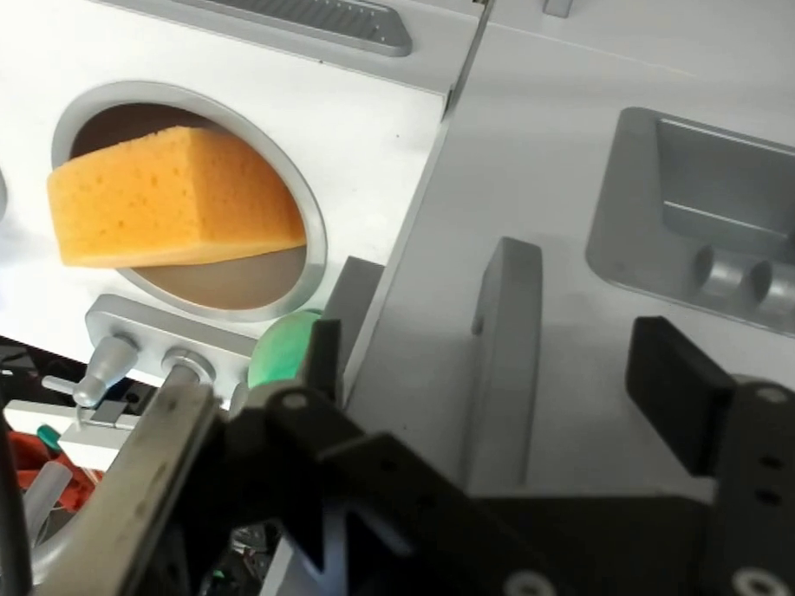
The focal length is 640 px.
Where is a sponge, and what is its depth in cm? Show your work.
Position in the image: (173, 198)
Edge pixels: (52, 217), (281, 181)
Apparent span = sqrt((281 - 52)^2 + (217 - 181)^2) = 232 px
Actual span: about 11.6 cm
Depth = focal length * actual span / apparent span = 640 * 11.6 / 232 = 32.0 cm
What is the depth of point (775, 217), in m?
0.305
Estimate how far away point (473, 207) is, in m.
0.225
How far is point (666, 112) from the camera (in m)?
0.293
